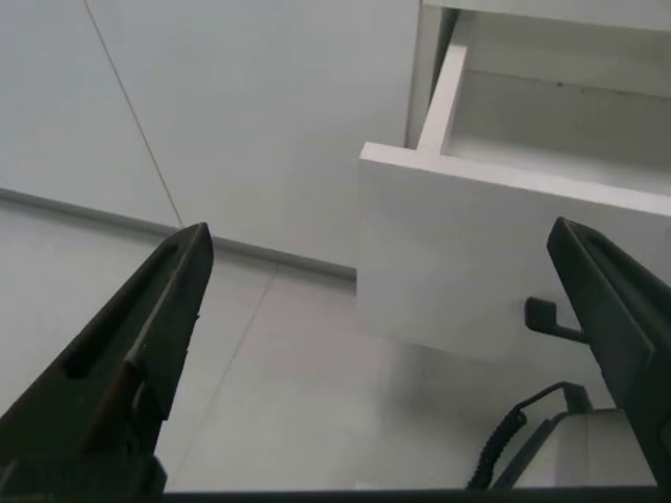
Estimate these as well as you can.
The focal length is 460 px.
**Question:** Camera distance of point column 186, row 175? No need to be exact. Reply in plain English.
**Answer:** In camera coordinates, point column 186, row 175 has a depth of 688mm.

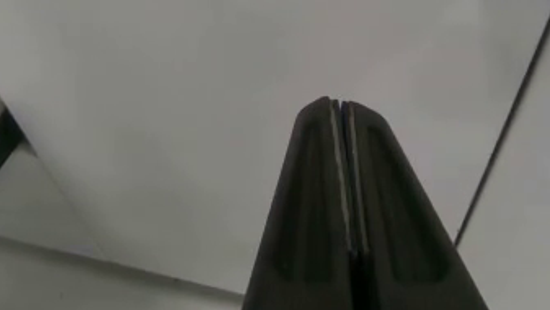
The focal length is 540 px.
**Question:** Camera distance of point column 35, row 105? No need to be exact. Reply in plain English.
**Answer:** In camera coordinates, point column 35, row 105 has a depth of 457mm.

